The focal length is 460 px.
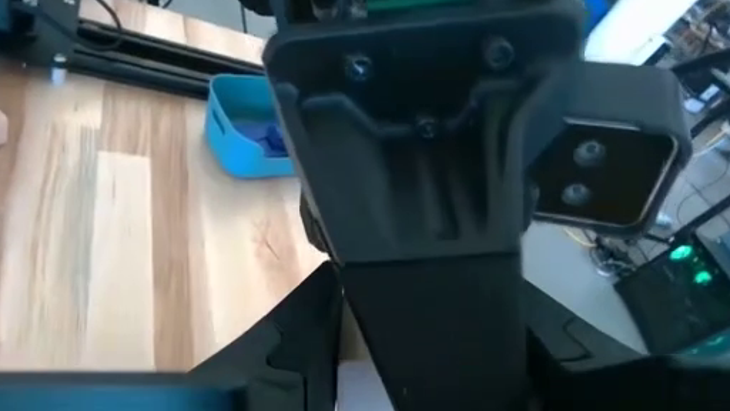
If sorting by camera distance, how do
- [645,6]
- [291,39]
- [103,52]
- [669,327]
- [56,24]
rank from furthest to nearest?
[645,6], [669,327], [103,52], [56,24], [291,39]

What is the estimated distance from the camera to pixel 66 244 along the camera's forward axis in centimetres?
33.9

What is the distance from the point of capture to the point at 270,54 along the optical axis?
0.230 ft

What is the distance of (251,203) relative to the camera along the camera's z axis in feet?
1.520

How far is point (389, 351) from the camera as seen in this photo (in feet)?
0.239

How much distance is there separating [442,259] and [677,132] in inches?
4.07

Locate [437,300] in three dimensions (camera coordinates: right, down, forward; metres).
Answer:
(0.011, 0.015, 0.073)

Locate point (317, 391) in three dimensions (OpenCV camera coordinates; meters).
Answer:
(-0.008, 0.031, 0.078)

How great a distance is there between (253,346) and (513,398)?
0.040m

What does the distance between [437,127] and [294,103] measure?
0.074 feet

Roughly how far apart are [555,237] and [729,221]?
41.04 inches

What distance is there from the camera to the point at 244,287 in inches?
15.51

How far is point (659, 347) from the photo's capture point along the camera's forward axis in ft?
7.173

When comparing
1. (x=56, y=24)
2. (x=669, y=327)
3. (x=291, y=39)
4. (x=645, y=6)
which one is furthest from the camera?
(x=645, y=6)

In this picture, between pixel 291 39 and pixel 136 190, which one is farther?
pixel 136 190

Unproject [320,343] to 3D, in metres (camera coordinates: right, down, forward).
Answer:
(-0.007, 0.022, 0.074)

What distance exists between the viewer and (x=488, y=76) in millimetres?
70

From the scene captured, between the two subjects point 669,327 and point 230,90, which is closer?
point 230,90

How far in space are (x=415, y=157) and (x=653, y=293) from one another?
268.3cm

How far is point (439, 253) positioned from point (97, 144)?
0.430m

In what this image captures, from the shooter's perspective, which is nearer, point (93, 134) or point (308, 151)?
point (308, 151)

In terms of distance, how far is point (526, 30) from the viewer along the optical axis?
0.068m

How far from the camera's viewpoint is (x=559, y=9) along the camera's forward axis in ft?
0.220
